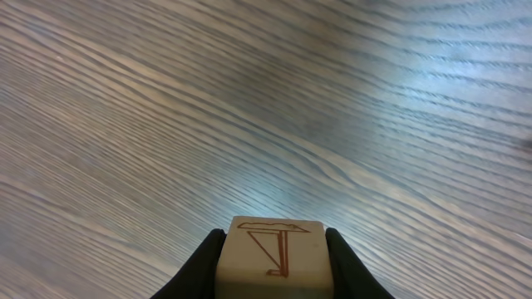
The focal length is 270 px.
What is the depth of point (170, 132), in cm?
19.8
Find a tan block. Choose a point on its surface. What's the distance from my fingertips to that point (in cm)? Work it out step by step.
Where the fingertips would meet: at (264, 245), depth ≈ 9.5 cm
Tan block: at (274, 266), depth ≈ 7.3 cm
Ahead = object depth − fingertip depth = 7.3 − 9.5 = -2.2 cm
Right of the fingertips ≈ 0.3 cm
Down from the fingertips ≈ -0.2 cm
Straight-line distance = √(ahead² + right² + down²) = √((-2.2)² + 0.3² + (-0.2)²) = 2.2 cm
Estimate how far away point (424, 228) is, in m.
0.17
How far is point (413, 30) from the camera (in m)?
0.14
